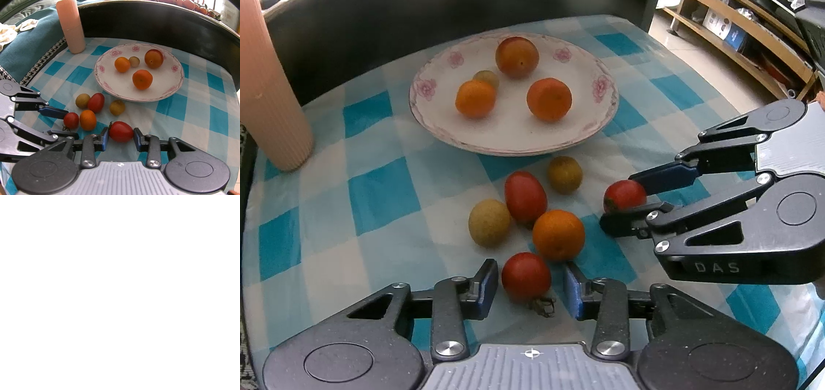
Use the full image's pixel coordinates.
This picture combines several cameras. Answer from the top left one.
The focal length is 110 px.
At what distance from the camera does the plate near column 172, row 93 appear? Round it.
That's 16 centimeters.
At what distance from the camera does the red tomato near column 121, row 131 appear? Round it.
That's 13 centimeters.
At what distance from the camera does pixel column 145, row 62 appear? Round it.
That's 23 centimeters.
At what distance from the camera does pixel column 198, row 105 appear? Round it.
That's 18 centimeters.
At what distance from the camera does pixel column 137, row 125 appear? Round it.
That's 18 centimeters.
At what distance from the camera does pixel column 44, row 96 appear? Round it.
That's 23 centimeters.
